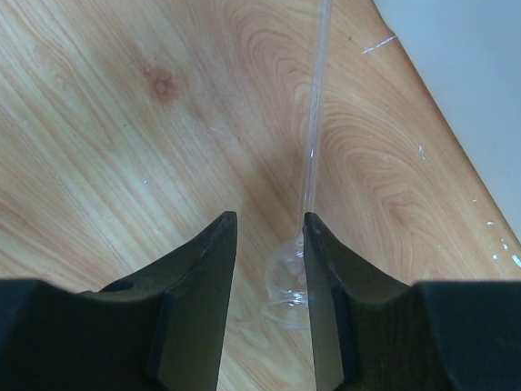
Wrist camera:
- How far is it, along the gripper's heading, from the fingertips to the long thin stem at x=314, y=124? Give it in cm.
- I'd say 4 cm.
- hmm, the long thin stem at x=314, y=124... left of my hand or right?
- The long thin stem at x=314, y=124? right.
